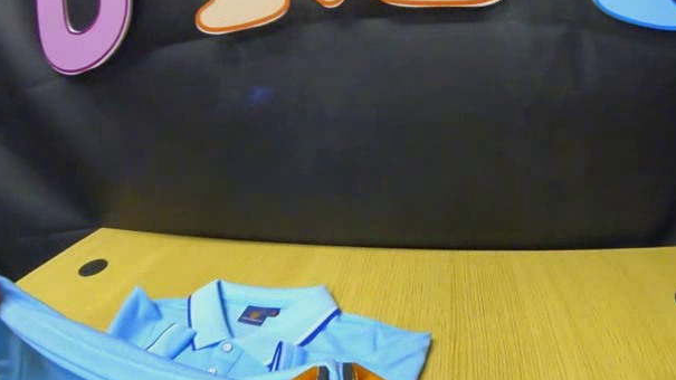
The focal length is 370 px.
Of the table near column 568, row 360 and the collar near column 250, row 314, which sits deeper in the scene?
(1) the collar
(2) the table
(1) the collar

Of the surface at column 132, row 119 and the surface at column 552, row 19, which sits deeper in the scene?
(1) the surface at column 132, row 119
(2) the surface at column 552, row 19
(1) the surface at column 132, row 119

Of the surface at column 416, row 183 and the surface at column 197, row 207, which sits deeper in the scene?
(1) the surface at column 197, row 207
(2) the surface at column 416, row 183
(1) the surface at column 197, row 207

